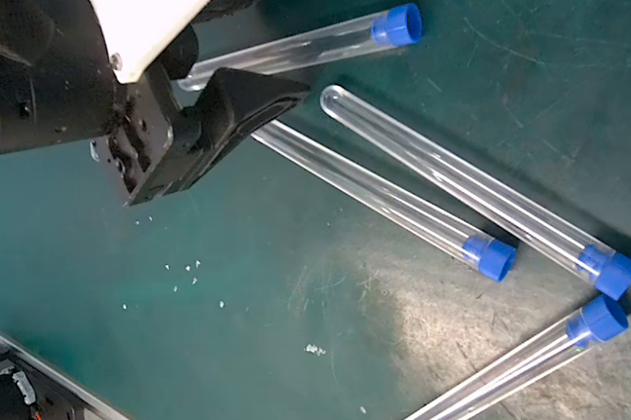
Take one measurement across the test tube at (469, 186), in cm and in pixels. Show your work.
Actual size ~ 16.3 cm
Edges: (321, 96), (629, 284)
Size in the image = sqrt((629 - 321)**2 + (284 - 96)**2) = 361 px
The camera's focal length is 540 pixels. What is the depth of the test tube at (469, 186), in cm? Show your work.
Depth = focal length * actual size / size in the image = 540 * 16.3 / 361 = 24.4 cm
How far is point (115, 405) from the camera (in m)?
0.471
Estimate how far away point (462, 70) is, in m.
0.234
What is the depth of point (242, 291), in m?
0.345
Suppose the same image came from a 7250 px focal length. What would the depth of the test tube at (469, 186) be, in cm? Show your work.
Depth = focal length * actual size / size in the image = 7250 * 16.3 / 361 = 327.4 cm
